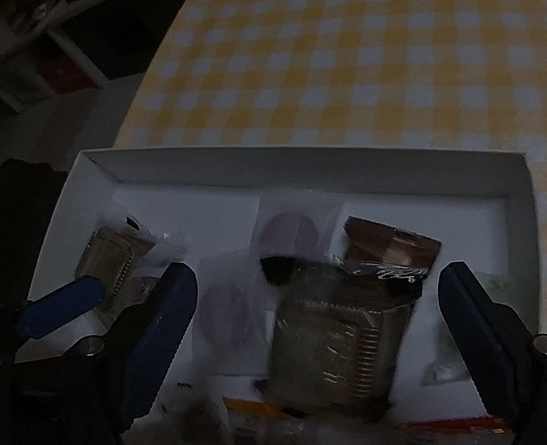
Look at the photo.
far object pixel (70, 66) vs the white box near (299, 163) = pixel (70, 66)
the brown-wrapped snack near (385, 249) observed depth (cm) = 20.1
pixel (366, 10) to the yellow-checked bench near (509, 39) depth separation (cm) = 6.3
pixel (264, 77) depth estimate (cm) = 30.0
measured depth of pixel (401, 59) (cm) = 25.5
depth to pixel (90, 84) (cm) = 98.7
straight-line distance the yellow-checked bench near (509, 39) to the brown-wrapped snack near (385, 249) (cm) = 19.0
